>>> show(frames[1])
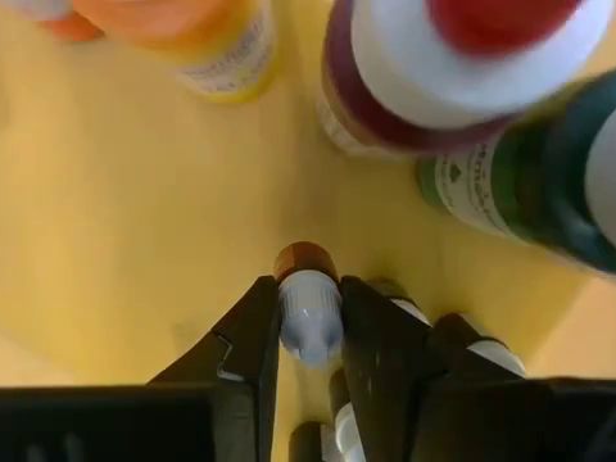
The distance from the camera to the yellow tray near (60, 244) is 0.148 m.
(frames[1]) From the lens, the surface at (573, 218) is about 0.068 m away.
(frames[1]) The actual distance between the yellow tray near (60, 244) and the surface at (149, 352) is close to 0.052 m.
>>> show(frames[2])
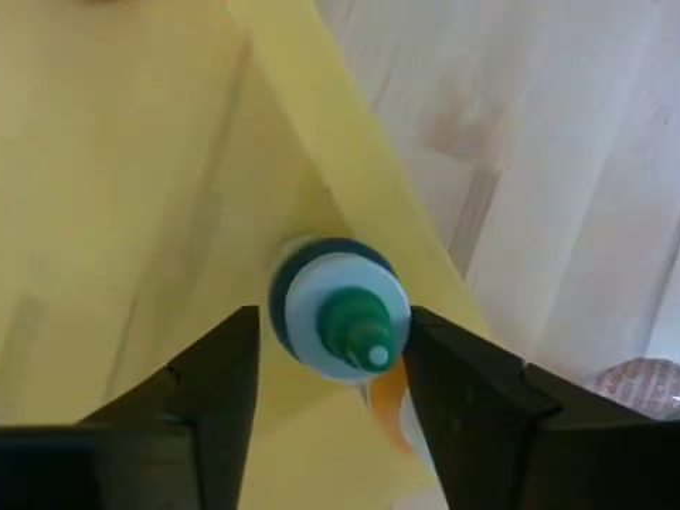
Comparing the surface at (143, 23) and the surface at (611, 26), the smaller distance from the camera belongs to the surface at (143, 23).
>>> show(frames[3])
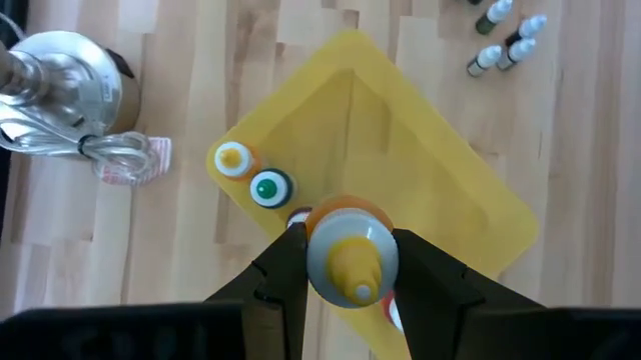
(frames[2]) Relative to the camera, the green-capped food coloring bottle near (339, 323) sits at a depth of 0.094 m.
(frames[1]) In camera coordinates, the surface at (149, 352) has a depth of 0.155 m.
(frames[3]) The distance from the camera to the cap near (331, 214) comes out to 0.103 m.
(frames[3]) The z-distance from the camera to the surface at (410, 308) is 0.085 m.
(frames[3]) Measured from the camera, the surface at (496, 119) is 0.351 m away.
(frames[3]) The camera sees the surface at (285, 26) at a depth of 0.353 m.
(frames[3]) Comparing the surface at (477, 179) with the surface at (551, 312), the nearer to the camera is the surface at (551, 312).
